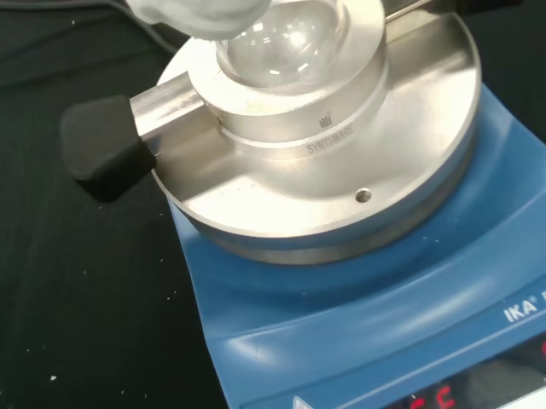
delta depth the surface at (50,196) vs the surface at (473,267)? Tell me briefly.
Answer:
It's 6.0 inches deeper.
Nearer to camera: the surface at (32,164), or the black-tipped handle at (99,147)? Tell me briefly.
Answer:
Looks like the black-tipped handle at (99,147).
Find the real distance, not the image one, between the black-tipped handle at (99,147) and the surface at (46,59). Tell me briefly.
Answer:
I'd say 10.9 inches.
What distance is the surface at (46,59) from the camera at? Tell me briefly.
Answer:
Its depth is about 17.3 inches.
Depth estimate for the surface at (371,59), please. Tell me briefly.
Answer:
About 7.4 inches.
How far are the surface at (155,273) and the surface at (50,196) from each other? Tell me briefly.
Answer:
Close to 4.3 inches.
